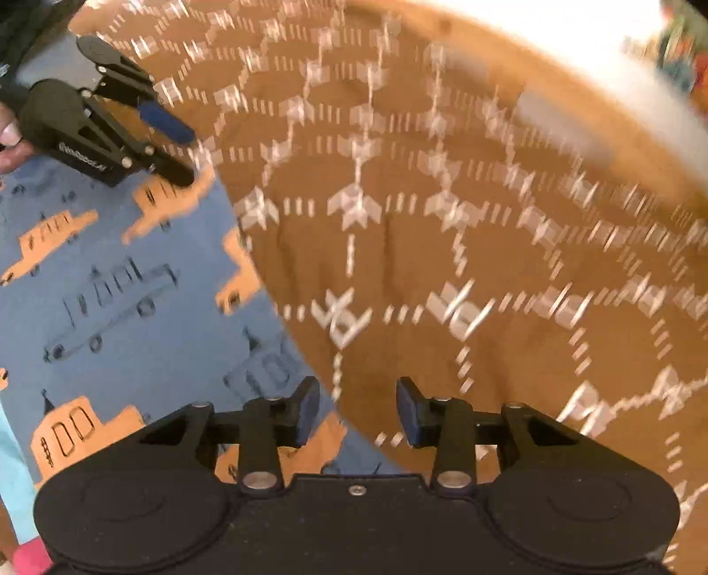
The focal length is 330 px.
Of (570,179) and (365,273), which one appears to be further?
(570,179)

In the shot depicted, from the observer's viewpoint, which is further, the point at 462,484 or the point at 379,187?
the point at 379,187

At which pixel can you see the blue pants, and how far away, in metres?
(110, 304), 0.164 metres

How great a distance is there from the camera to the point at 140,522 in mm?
37

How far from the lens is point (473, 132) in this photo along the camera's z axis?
289mm

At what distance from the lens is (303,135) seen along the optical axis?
27.1 centimetres

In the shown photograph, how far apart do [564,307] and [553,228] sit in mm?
84

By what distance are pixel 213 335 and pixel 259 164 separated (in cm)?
15.1

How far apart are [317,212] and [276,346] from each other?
97mm

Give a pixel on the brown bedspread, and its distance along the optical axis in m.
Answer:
[442,220], 0.215 m

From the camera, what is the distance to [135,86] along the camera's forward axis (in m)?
0.150

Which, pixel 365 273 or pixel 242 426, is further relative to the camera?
pixel 365 273

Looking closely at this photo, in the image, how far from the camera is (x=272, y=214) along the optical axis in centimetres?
21.9

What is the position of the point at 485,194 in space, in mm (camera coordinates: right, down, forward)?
(102, -89, 242)

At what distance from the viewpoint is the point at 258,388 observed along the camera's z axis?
16.4cm

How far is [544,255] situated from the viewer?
0.674ft

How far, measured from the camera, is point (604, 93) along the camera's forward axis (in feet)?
0.867

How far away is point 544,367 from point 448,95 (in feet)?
1.024

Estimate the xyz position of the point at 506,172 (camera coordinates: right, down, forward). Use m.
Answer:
(0.135, -0.122, 0.264)

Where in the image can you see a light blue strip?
[13, 442]
